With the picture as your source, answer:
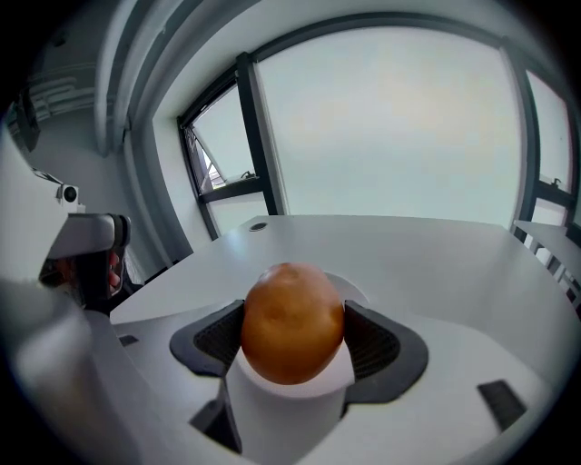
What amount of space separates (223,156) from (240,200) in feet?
1.550

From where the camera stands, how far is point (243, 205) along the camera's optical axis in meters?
1.047

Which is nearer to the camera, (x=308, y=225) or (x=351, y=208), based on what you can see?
(x=308, y=225)

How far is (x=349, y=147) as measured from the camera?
23.26 inches

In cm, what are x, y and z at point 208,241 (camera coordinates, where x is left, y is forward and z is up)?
(91.2, 135.7, -10.3)

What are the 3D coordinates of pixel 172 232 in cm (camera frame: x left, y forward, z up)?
(133.0, 123.6, -0.4)

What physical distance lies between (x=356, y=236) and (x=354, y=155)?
0.517 meters

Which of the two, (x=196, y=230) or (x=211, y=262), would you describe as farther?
(x=196, y=230)

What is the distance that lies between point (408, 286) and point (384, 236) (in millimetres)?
151

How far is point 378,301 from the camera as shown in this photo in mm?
143

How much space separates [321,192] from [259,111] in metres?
0.590

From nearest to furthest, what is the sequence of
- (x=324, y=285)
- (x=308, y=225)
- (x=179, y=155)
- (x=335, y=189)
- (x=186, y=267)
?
(x=324, y=285)
(x=186, y=267)
(x=308, y=225)
(x=335, y=189)
(x=179, y=155)

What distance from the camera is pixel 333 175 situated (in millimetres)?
692

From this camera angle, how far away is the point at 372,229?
0.317m

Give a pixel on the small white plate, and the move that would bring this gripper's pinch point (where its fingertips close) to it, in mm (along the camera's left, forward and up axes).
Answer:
[356, 293], offset (-87, 49, -25)

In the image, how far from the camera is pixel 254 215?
1045 mm

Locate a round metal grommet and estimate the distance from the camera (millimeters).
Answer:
(258,227), 462 millimeters

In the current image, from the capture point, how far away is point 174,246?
4.090ft

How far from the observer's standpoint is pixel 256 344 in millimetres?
61
